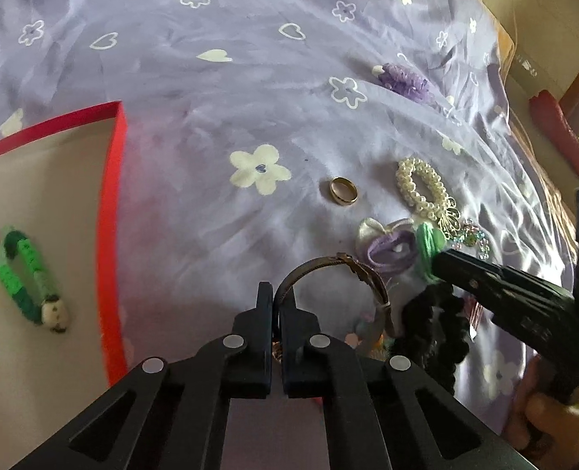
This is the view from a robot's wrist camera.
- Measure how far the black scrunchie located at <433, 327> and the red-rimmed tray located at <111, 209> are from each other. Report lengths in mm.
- About 206 mm apart.
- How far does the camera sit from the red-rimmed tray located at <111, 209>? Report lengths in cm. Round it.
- It's roughly 12 cm from the lens.
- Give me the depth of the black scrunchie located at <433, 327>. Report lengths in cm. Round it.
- About 14 cm from the camera.
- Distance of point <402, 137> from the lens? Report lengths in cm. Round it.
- 24 cm, roughly.
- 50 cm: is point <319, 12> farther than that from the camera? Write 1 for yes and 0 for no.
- 0
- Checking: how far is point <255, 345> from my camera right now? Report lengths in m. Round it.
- Roughly 0.08 m from the viewpoint.
